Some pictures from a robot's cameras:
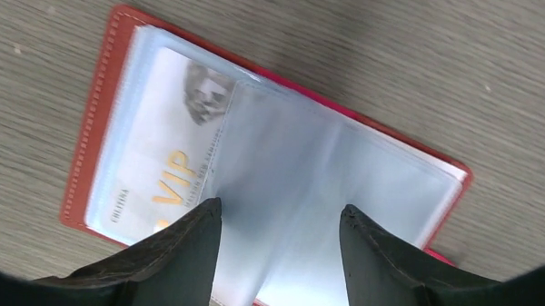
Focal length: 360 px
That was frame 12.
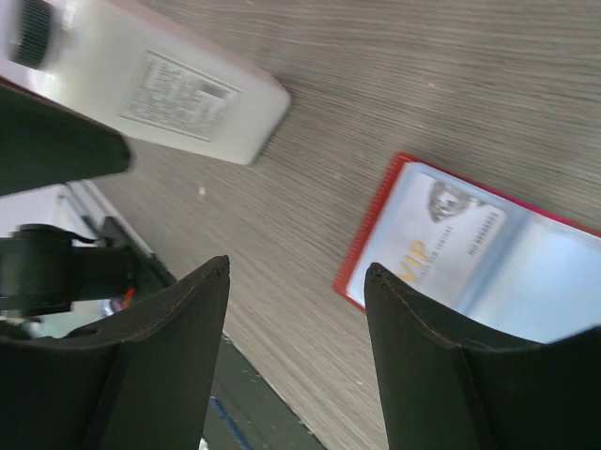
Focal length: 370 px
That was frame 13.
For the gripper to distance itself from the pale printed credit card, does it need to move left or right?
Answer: left
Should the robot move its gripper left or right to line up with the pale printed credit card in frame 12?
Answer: left
